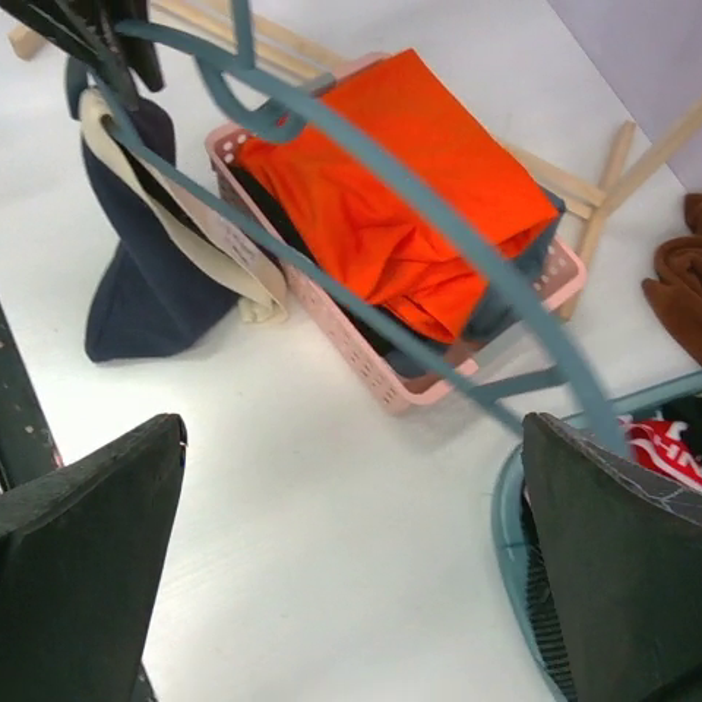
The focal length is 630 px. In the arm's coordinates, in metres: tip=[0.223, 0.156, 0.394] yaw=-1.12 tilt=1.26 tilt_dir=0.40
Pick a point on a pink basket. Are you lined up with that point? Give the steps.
Pink basket: pixel (398, 391)
Spot straight below the gripper: (272, 546)
Error right in the picture ≈ 0.086 m
Error up in the picture ≈ 0.109 m
Picture right, in the arm's axes = (cos(yaw), sin(yaw)) = (cos(-1.12), sin(-1.12)) = (0.436, -0.900)
Picture up, in the arm's axes = (-sin(yaw), cos(yaw)) = (0.900, 0.436)
Move = error right × picture right + error up × picture up = 0.086 × (0.436, -0.900) + 0.109 × (0.900, 0.436) = (0.136, -0.030) m
Goal = tip + move = (0.223, 0.156) + (0.136, -0.030) = (0.359, 0.126) m
Length of the move = √(0.136² + (-0.030)²) = 0.139 m
Lined up (within 0.02 m)? 0.139 ≥ 0.02, so no
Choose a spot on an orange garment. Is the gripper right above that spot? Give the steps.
Orange garment: pixel (376, 247)
Spot straight below the gripper: (272, 546)
Error right in the picture ≈ 0.066 m
Error up in the picture ≈ 0.222 m
Picture right, in the arm's axes = (cos(yaw), sin(yaw)) = (cos(-1.12), sin(-1.12)) = (0.436, -0.900)
Picture up, in the arm's axes = (-sin(yaw), cos(yaw)) = (0.900, 0.436)
Move = error right × picture right + error up × picture up = 0.066 × (0.436, -0.900) + 0.222 × (0.900, 0.436) = (0.229, 0.037) m
Goal = tip + move = (0.223, 0.156) + (0.229, 0.037) = (0.452, 0.193) m
Length of the move = √(0.229² + 0.037²) = 0.232 m
Lined up (within 0.02 m)? 0.232 ≥ 0.02, so no
